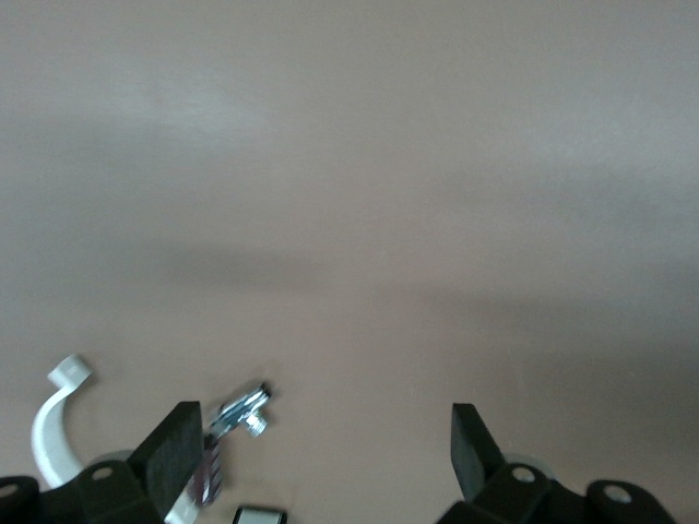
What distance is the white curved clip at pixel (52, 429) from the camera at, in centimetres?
Close to 40.2 centimetres.
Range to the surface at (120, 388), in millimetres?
It's roughly 394 millimetres from the lens.
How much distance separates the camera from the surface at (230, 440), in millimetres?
I'd say 399 millimetres.
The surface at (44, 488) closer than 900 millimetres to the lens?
yep
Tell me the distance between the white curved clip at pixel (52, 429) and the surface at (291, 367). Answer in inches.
Around 9.6 inches, point to point.
